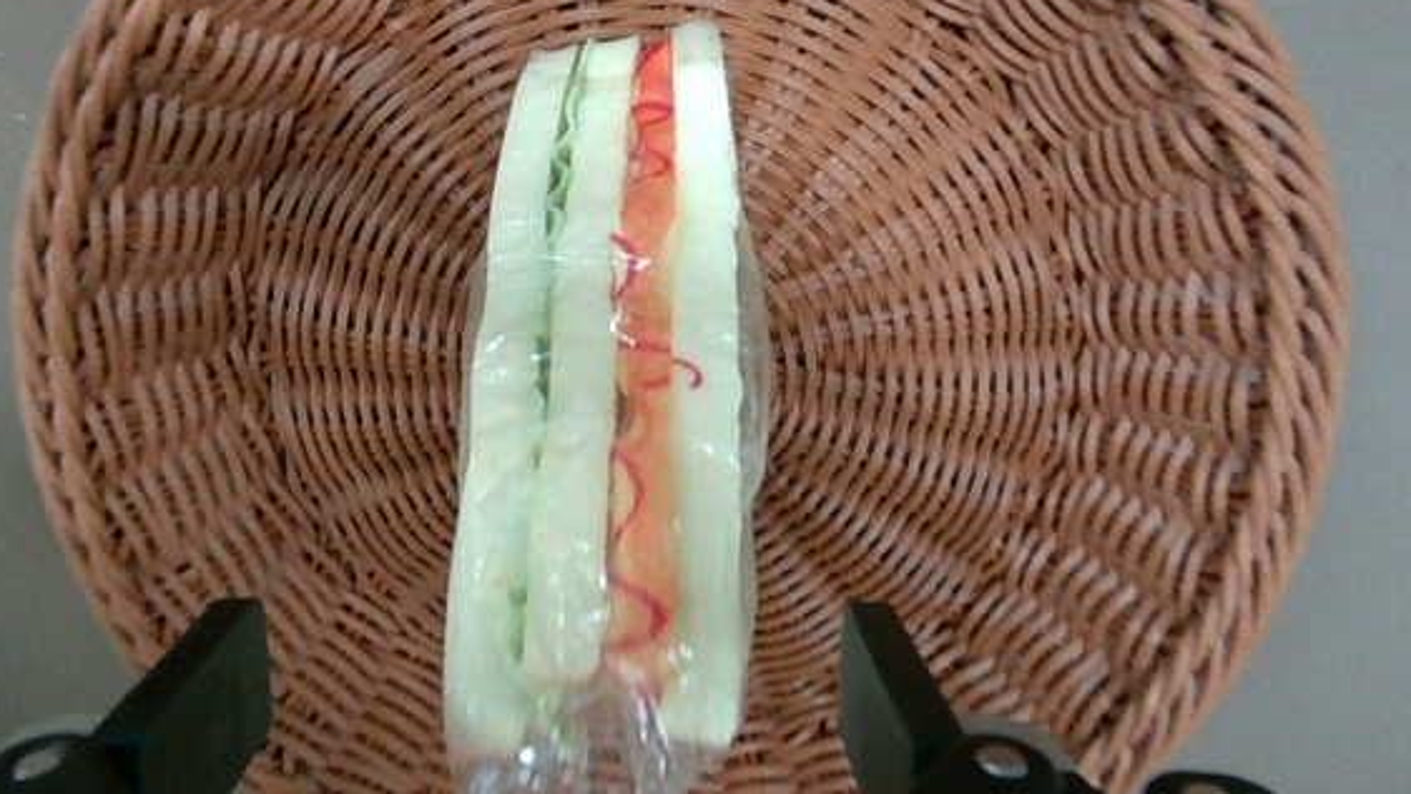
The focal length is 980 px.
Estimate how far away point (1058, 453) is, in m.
0.257
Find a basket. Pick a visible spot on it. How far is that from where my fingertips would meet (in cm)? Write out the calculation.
Where the fingertips would meet: at (562, 617), depth: about 16.3 cm
Basket: at (1080, 192), depth: about 23.7 cm
Forward = object depth - fingertip depth = 23.7 - 16.3 = 7.4 cm
Right of the fingertips: about 12.1 cm
Down from the fingertips: about -8.0 cm
Distance = sqrt(forward^2 + right^2 + down^2) = sqrt(7.4^2 + 12.1^2 + (-8.0)^2) = 16.3 cm
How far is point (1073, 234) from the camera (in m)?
0.245
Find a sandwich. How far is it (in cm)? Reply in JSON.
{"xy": [608, 445], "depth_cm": 16.6}
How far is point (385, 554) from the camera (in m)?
0.276
